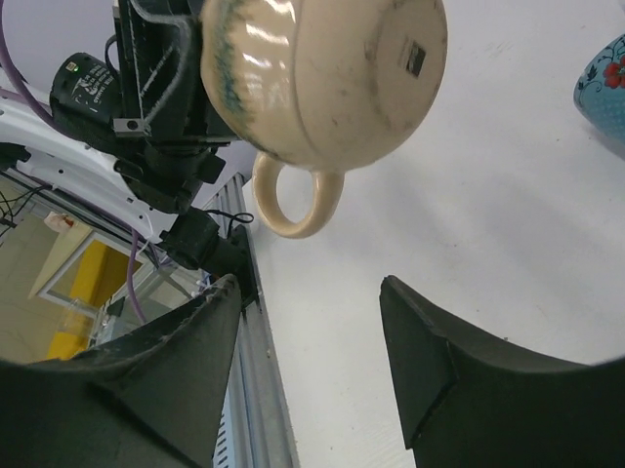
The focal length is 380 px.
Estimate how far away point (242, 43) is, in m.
0.139
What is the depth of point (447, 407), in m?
0.075
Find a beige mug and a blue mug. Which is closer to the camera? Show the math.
Beige mug: at (326, 83), depth: about 13.3 cm
Blue mug: at (600, 88), depth: about 29.6 cm
Depths: 13.3 < 29.6
Closer: beige mug
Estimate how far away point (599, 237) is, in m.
0.305
